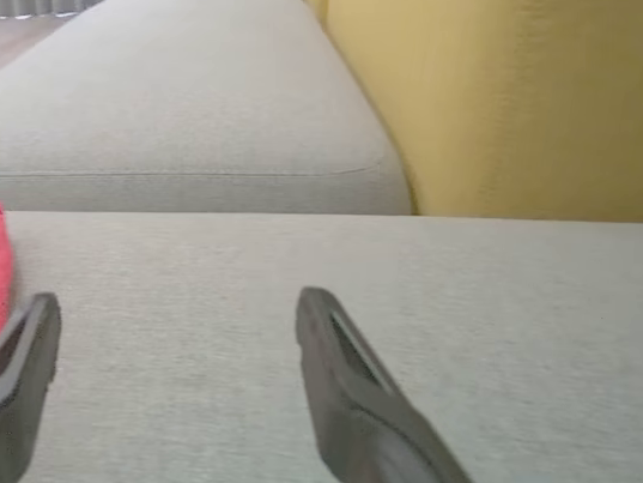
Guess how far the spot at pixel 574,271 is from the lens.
13.8 in

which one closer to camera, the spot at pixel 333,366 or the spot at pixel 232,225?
the spot at pixel 333,366

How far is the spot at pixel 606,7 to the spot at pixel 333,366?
18.0 in

